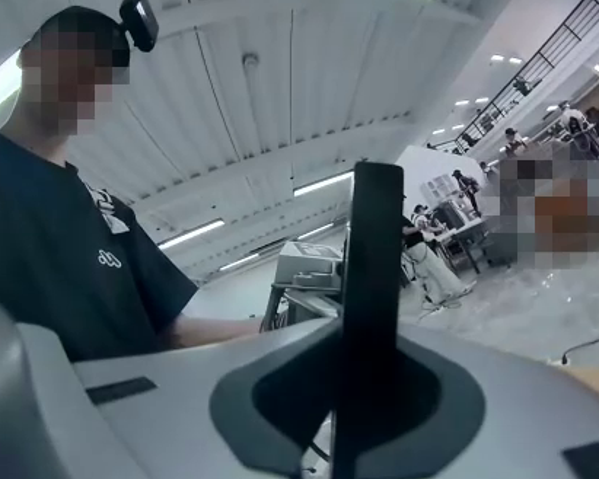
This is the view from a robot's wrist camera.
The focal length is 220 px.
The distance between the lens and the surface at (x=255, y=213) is 4.458 m.
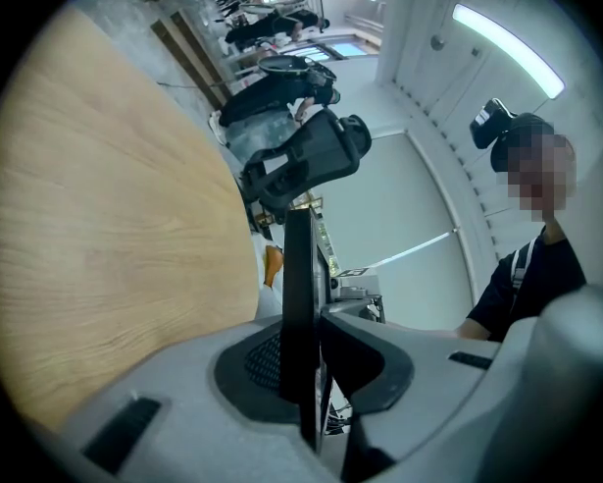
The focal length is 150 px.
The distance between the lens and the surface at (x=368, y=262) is 1.778 m.
